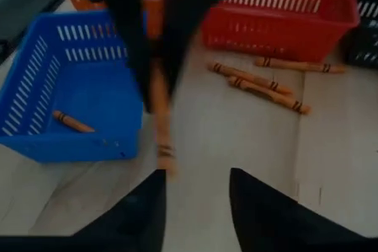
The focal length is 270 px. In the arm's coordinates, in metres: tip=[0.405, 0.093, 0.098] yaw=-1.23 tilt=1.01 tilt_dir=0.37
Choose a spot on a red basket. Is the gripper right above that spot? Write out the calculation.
Red basket: at (279, 19)
Spot straight below the gripper: (192, 248)
Error right in the image ≈ 0.087 m
Error up in the image ≈ 0.188 m
Image right, in the arm's axes = (cos(yaw), sin(yaw)) = (cos(-1.23), sin(-1.23)) = (0.334, -0.942)
Image up, in the arm's axes = (-sin(yaw), cos(yaw)) = (0.942, 0.334)
Move = error right * image right + error up * image up = 0.087 * (0.334, -0.942) + 0.188 * (0.942, 0.334) = (0.206, -0.019) m
Target = tip + move = (0.405, 0.093) + (0.206, -0.019) = (0.611, 0.074) m
Distance to move = sqrt(0.206^2 + (-0.019)^2) = 0.207 m
Lined up (within 0.02 m)? 0.207 >= 0.02, so no
